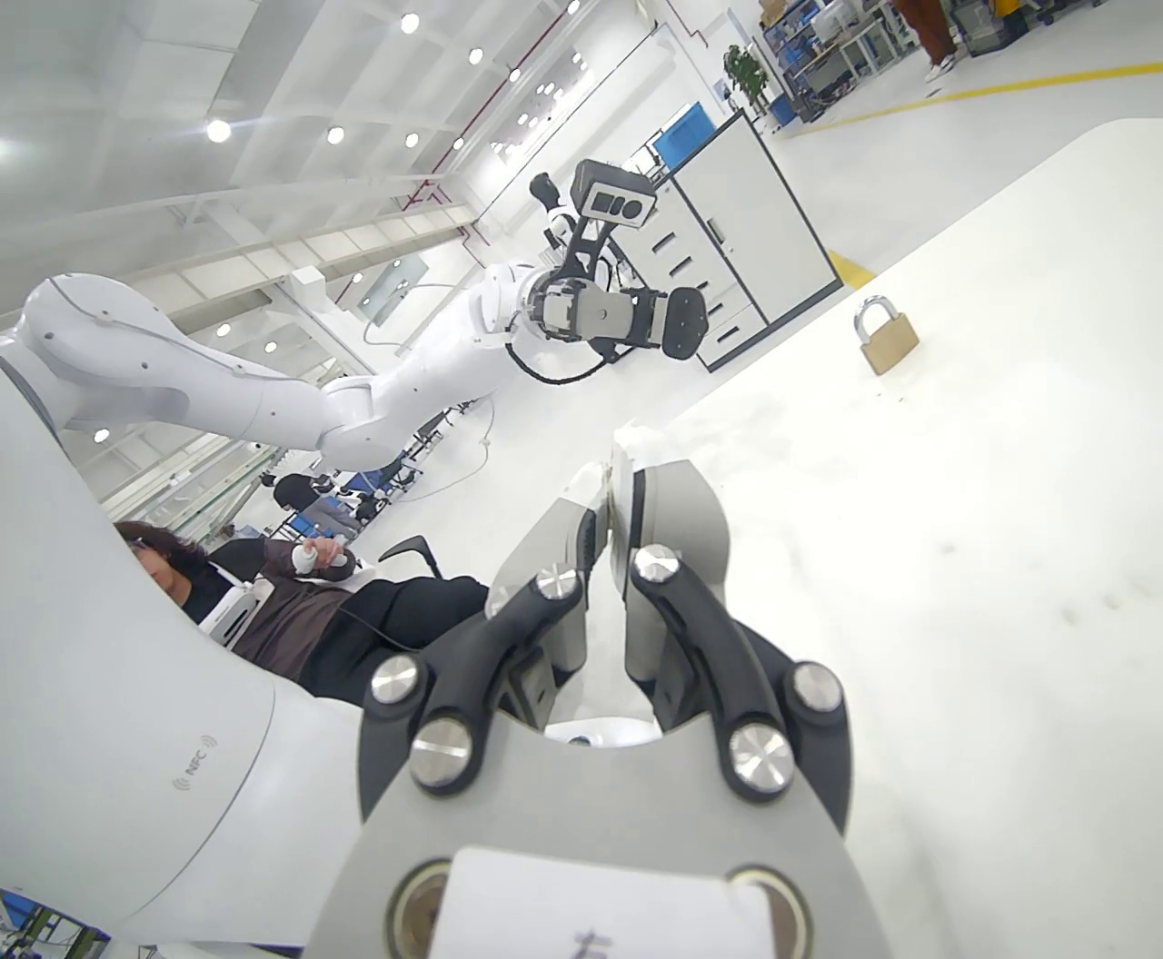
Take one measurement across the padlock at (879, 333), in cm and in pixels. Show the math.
Real size ≈ 4.2 cm
Endpoints: (862, 343), (907, 318)
Size in pixels = √((907 − 862)² + (343 − 318)²) = 51 px
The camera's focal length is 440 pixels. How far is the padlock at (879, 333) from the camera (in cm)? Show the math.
Depth = focal length × real size / size in pixels = 440 × 4.2 / 51 = 36.2 cm
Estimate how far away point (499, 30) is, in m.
4.491
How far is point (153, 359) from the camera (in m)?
0.382
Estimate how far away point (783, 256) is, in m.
2.136
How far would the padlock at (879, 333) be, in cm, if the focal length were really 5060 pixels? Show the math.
Depth = focal length × real size / size in pixels = 5060 × 4.2 / 51 = 416.7 cm
